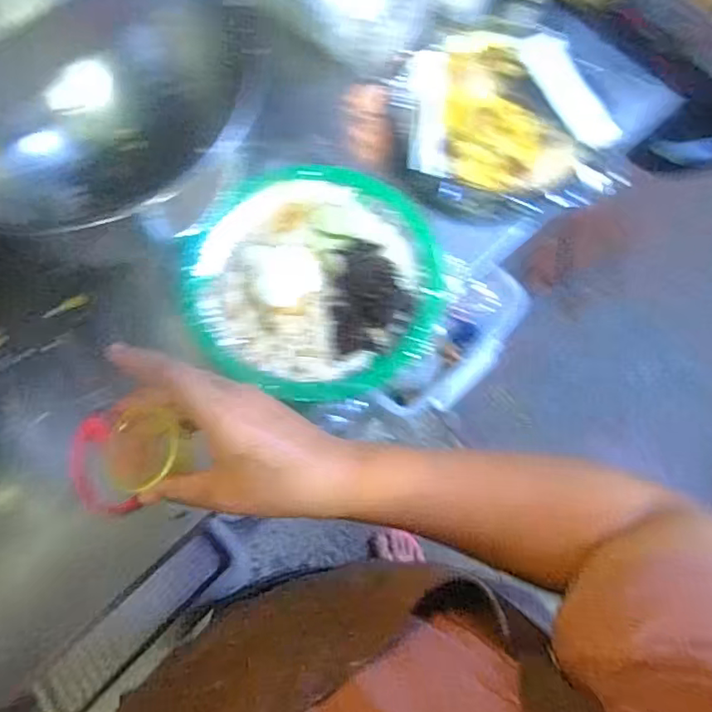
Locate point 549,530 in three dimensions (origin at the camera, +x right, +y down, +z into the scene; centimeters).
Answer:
(11.1, 10.0, 32.4)

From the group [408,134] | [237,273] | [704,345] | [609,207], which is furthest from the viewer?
[609,207]

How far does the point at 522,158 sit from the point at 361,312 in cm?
25.4

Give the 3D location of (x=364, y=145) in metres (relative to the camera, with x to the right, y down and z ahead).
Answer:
(0.010, -0.241, 0.647)

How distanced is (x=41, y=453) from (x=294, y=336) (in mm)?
270

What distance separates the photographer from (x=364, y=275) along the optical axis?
1.833ft

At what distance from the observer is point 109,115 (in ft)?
1.866

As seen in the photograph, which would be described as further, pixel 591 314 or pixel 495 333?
pixel 591 314

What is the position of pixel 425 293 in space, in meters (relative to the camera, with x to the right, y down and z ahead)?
(0.068, -0.062, 0.557)

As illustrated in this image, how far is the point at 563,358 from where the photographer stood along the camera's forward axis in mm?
1591

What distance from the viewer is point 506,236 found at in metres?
0.631

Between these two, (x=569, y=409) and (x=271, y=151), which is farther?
(x=569, y=409)

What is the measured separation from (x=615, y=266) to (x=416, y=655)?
141.7 centimetres

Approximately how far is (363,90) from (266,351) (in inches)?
13.10

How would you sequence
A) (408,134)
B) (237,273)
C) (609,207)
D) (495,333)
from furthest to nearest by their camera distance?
(609,207) → (495,333) → (408,134) → (237,273)

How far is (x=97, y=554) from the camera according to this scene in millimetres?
596

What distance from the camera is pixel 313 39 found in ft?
2.136

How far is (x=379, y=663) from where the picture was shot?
252 mm

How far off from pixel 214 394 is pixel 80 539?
365mm

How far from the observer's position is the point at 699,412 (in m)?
1.333

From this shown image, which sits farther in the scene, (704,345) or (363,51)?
(704,345)

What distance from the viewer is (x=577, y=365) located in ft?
5.115

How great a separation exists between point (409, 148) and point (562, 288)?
103.1 cm
